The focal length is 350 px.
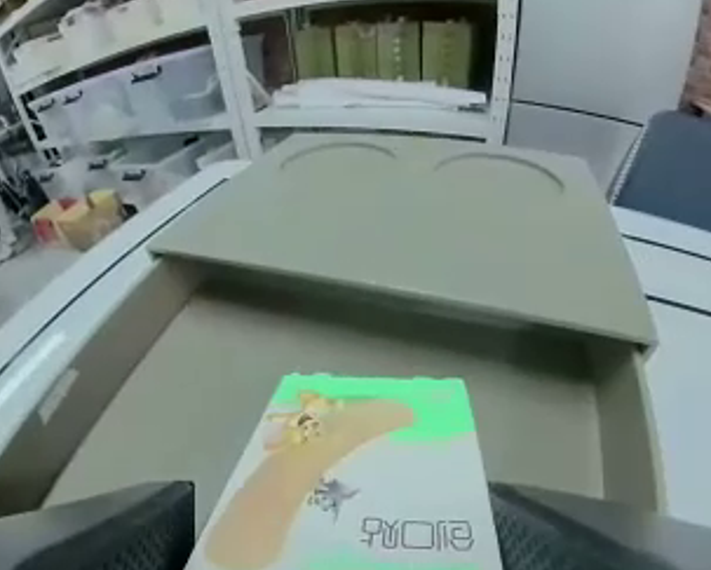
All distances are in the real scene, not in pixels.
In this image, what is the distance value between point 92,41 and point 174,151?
74.3 cm

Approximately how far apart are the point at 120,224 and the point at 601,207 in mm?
2518

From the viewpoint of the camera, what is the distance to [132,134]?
61.20 inches

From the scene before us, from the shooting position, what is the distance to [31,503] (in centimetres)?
10.6

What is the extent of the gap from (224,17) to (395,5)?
0.677m

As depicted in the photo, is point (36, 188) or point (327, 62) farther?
point (36, 188)

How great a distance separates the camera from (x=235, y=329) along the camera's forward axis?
0.189 metres

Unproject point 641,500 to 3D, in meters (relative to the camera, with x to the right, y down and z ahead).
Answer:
(0.098, 0.070, 0.089)

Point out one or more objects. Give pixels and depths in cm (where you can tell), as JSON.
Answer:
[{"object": "open beige container", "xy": [172, 378], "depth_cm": 16.6}, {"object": "small green-and-white package", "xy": [350, 547]}]

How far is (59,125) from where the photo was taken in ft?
5.357

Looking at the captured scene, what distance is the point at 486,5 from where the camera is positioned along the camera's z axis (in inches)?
46.49

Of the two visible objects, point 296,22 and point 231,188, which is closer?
point 231,188

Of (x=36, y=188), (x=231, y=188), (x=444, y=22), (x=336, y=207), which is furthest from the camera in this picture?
(x=36, y=188)

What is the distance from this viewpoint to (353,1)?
4.061 ft

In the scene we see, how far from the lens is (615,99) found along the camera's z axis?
911 millimetres

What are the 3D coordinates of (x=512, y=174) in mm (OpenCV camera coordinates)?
(106, -75, 227)

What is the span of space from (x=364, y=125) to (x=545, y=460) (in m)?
1.297

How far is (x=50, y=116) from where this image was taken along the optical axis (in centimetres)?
158.6
